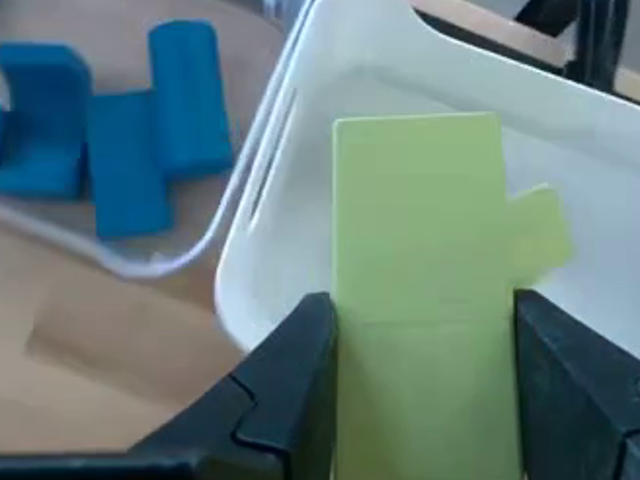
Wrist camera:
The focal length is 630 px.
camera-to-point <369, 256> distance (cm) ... 9.9
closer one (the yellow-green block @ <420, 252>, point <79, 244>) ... yellow-green block @ <420, 252>
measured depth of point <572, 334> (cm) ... 8.6
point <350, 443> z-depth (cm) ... 9.5
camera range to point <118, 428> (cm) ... 27.8
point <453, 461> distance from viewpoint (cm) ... 9.4
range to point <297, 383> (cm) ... 7.5
